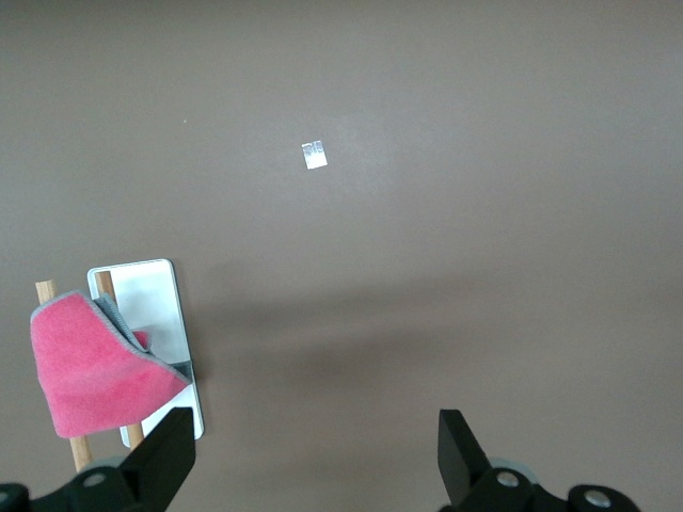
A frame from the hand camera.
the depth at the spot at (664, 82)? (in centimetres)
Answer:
The depth is 48.9 centimetres.
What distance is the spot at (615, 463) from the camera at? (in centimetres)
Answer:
Maybe 54.6 centimetres.
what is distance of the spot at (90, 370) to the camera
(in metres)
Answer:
Around 0.394 metres.
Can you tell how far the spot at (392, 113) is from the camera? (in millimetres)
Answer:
The spot at (392, 113) sits about 495 millimetres away.
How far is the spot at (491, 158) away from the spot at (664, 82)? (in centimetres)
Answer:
Best guess: 22.1 centimetres.
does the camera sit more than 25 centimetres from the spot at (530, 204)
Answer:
Yes
